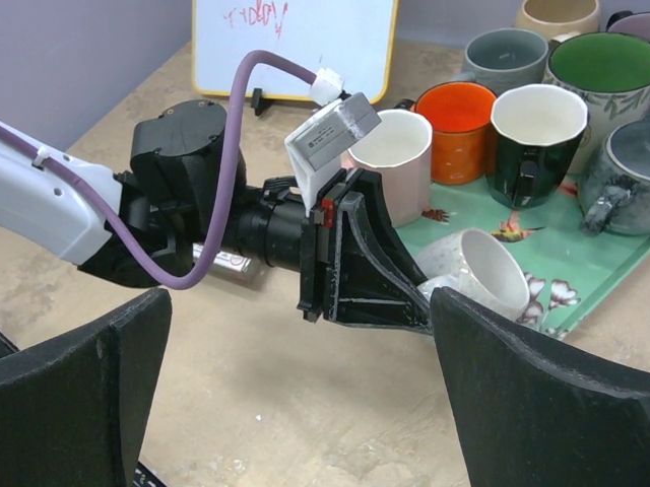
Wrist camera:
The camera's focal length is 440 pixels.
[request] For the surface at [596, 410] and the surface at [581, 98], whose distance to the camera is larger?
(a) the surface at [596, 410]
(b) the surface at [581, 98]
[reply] (b) the surface at [581, 98]
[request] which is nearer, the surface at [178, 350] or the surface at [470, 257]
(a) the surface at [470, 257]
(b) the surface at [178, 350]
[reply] (a) the surface at [470, 257]
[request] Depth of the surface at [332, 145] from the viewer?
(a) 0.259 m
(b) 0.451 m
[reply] (a) 0.259 m
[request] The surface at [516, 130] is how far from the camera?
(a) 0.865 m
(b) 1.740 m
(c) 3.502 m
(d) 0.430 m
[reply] (d) 0.430 m
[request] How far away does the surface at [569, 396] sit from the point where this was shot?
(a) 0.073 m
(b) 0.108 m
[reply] (a) 0.073 m
